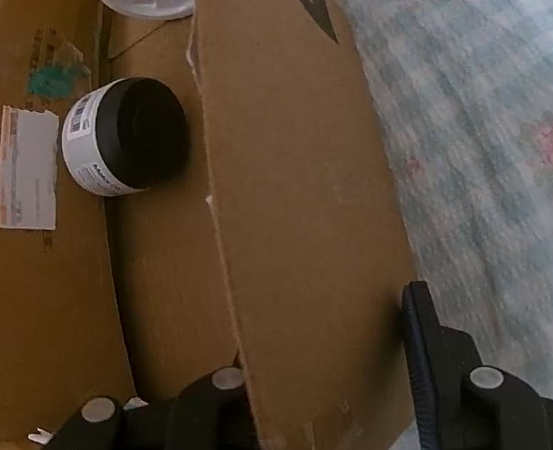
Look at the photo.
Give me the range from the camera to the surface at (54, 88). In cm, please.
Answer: About 41.4 cm.
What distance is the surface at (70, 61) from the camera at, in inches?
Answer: About 17.1 in.
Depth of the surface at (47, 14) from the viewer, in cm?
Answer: About 41.6 cm.
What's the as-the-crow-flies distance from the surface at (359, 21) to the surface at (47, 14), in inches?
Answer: About 14.1 in.
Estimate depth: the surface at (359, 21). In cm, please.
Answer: About 32.6 cm.
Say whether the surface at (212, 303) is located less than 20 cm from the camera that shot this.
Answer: No.
